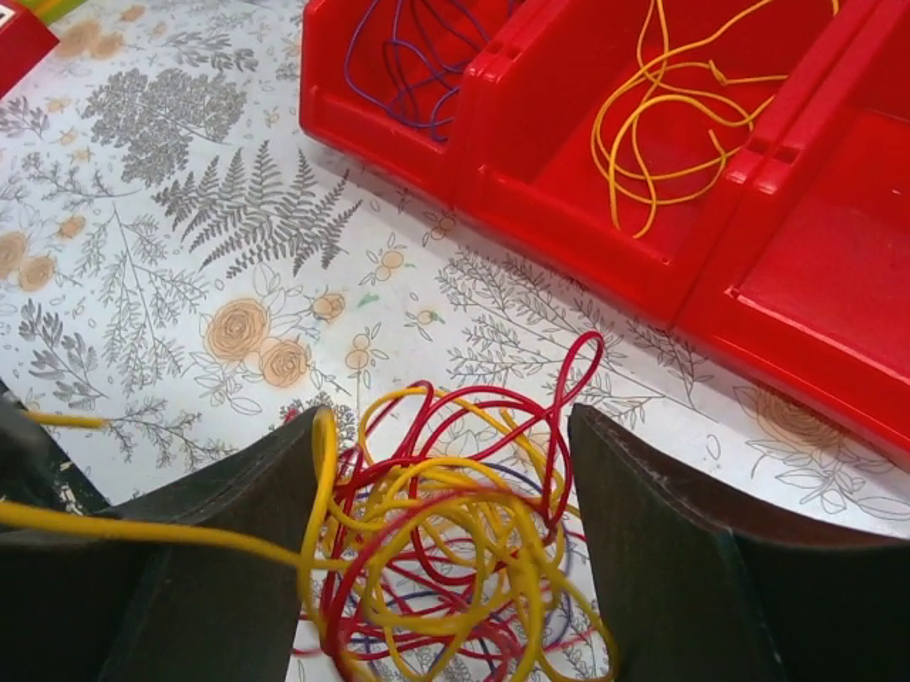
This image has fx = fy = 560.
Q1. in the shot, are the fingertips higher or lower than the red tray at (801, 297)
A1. Lower.

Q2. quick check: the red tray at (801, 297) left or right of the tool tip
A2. Right.

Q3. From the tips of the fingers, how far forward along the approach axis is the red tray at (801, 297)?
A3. 9.8 centimeters.

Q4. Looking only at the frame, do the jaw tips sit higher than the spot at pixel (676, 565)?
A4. Yes.

